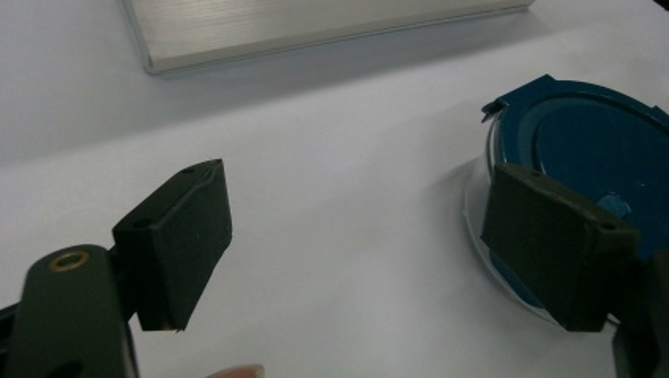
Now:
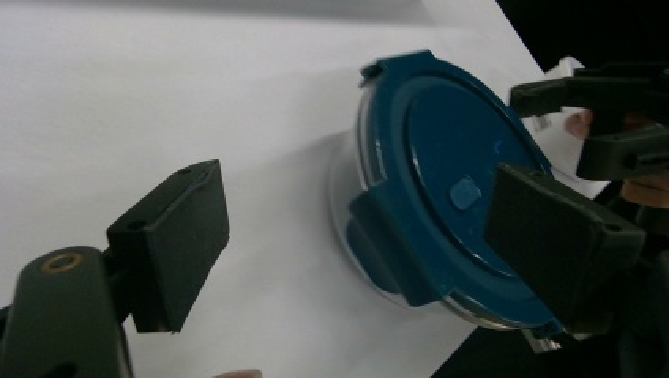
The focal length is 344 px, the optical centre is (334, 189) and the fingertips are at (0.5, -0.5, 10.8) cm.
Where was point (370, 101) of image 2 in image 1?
[494, 133]
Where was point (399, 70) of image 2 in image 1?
[520, 101]
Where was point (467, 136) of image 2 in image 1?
[607, 151]
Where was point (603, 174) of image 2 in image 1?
out of view
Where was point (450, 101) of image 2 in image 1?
[582, 120]
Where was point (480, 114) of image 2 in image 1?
[620, 125]
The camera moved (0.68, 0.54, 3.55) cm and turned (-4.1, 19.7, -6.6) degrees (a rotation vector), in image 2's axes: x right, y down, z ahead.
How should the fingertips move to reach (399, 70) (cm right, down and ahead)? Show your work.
Same point in image 1: (520, 101)
Lens distortion: small
Corrected for the turn = (520, 101) rotated by (4.1, -19.7, 6.6) degrees = (398, 100)
Parallax in y = 100 - 70 = 30 px
Pixels from centre = 100 - 189 = -89 px
Depth = (focal length * move down - pixels from centre * move ahead) / parallax = (344 * 0.54 - (-89) * 3.55) / 30 = (185.76 - (-315.95)) / 30 = 501.71 / 30 = 16.7 cm
Right of the camera = (x - centre x) * depth / focal length = (399 - 334) * 16.7 / 344 = 3.2 cm
Down from the camera = (y - centre y) * depth / focal length = (70 - 189) * 16.7 / 344 = -5.8 cm
Offset = (right, down, depth) - fingertips = (3.2, -5.8, 16.7) - (0.5, -0.5, 10.8) = (2.7, -5.3, 5.9) cm
Is that point where the fingertips would close? no
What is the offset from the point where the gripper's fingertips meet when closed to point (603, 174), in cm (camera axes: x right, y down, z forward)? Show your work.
Same point in image 1: out of view, so can't triangulate
Depth ~ 17.7 cm
Right of the camera ~ 14.0 cm
Down from the camera ~ -0.8 cm
Offset = (right, down, depth) - fingertips = (14.0, -0.8, 17.7) - (0.5, -0.5, 10.8) = (13.5, -0.3, 6.9) cm
Is that point where the fingertips would close? no
